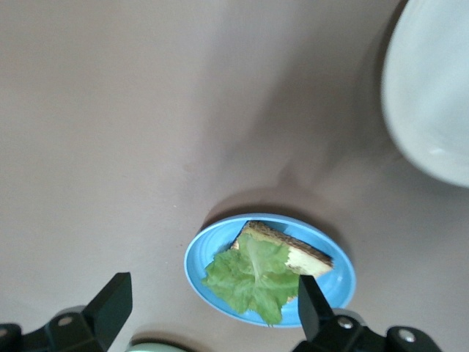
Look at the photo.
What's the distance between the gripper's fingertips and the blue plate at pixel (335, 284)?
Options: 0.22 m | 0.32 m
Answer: 0.22 m
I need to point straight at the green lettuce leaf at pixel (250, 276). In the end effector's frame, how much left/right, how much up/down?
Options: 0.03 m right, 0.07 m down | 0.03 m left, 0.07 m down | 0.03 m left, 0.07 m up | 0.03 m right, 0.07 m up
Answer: 0.03 m right, 0.07 m down
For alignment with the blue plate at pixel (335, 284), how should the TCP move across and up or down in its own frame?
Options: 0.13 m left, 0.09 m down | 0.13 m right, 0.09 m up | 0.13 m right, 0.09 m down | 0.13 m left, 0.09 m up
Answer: 0.13 m right, 0.09 m down
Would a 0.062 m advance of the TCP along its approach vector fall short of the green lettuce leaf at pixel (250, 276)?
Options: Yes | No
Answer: Yes
